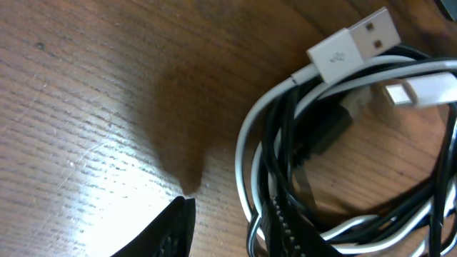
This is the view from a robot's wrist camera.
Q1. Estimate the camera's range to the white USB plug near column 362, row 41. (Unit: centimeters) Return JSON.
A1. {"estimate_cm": 7.9}

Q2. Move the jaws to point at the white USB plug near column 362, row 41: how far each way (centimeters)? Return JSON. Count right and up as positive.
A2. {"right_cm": 4.6, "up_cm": 6.4}

